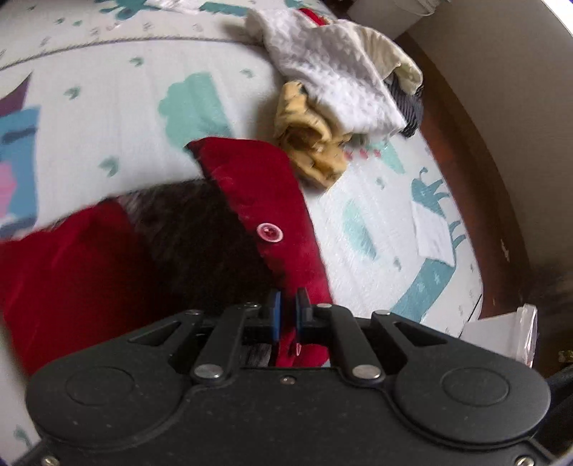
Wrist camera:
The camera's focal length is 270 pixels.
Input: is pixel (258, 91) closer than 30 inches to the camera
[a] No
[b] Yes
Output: [b]
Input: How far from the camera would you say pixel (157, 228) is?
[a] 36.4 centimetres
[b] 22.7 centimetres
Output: [b]
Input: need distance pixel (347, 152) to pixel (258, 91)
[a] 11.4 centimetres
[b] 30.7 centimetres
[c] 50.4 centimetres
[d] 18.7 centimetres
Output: [d]
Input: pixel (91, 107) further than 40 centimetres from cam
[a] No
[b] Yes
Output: [a]
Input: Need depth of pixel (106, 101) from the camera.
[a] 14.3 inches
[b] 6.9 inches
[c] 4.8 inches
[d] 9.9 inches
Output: [d]
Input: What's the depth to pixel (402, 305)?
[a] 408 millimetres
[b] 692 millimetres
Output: [a]
